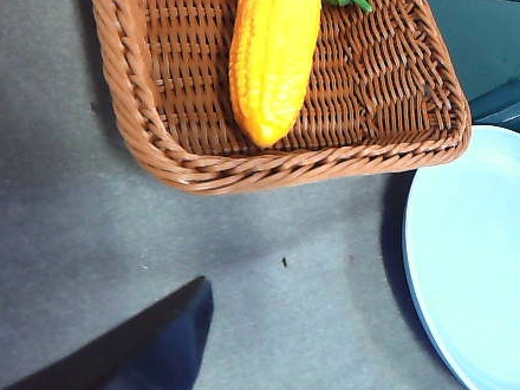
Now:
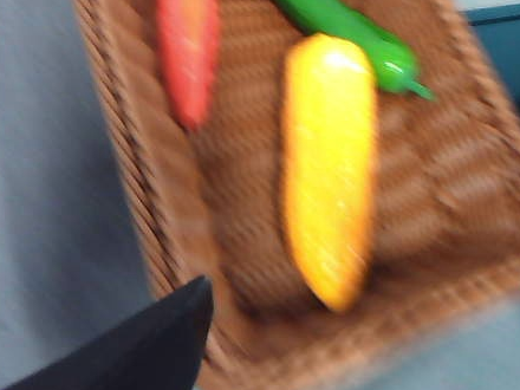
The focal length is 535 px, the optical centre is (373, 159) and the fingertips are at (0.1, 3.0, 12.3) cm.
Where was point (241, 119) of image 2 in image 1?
out of view
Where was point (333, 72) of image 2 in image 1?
out of view
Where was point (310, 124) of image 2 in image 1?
out of view
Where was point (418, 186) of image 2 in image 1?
[346, 89]
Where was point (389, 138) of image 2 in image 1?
[327, 45]
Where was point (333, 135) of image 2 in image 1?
[289, 5]
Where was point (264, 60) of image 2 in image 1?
out of view
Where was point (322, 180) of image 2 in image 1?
[274, 39]
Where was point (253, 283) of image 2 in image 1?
[188, 132]
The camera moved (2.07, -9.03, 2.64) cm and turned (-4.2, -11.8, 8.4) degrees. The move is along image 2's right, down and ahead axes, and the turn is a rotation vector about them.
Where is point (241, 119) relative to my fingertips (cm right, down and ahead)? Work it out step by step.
Match in image 1: out of view, so can't triangulate
Depth by eye ≈ 30.8 cm
Right of the camera = (x - centre x) * depth / focal length = (241 - 373) * 30.8 / 535 = -7.6 cm
Down from the camera = (y - centre y) * depth / focal length = (119 - 159) * 30.8 / 535 = -2.3 cm
Offset = (right, down, depth) - fingertips = (-7.6, -2.3, 30.8) - (0.1, 3.0, 12.3) = (-7.7, -5.3, 18.5) cm
Between the fingers? no
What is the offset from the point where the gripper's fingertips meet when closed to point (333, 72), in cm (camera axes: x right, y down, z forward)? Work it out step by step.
Match in image 1: out of view, so can't triangulate
Depth by eye ≈ 27.6 cm
Right of the camera = (x - centre x) * depth / focal length = (333 - 373) * 27.6 / 535 = -2.1 cm
Down from the camera = (y - centre y) * depth / focal length = (72 - 159) * 27.6 / 535 = -4.5 cm
Offset = (right, down, depth) - fingertips = (-2.1, -4.5, 27.6) - (0.1, 3.0, 12.3) = (-2.2, -7.5, 15.3) cm
Between the fingers? no
